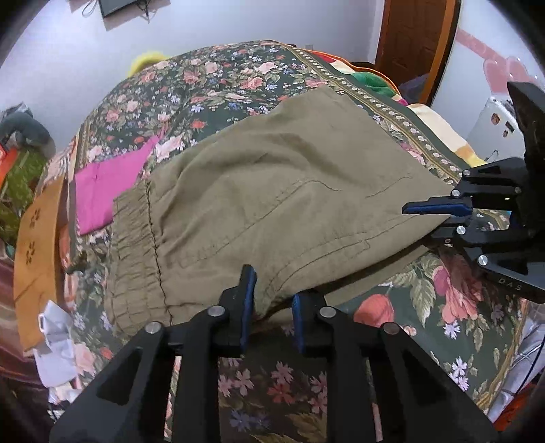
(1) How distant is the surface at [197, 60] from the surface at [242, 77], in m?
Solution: 0.197 metres
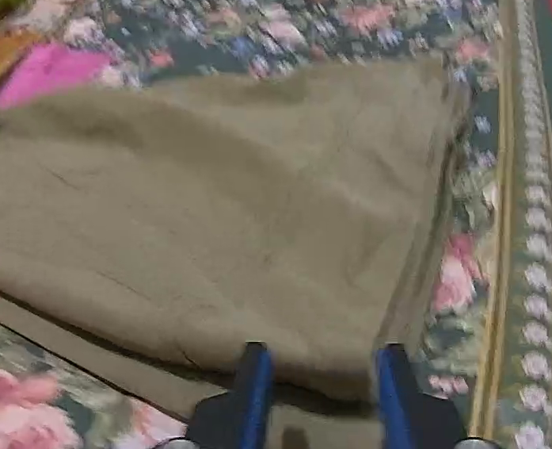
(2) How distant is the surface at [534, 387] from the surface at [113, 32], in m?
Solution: 0.695 metres
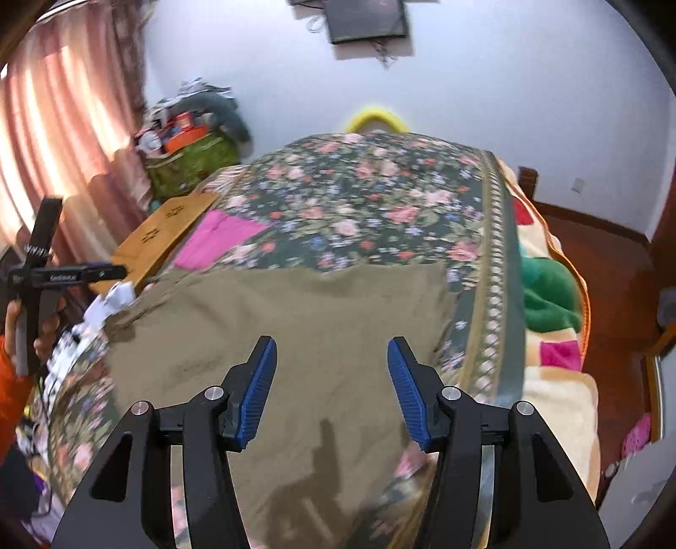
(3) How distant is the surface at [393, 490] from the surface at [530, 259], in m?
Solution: 0.328 metres
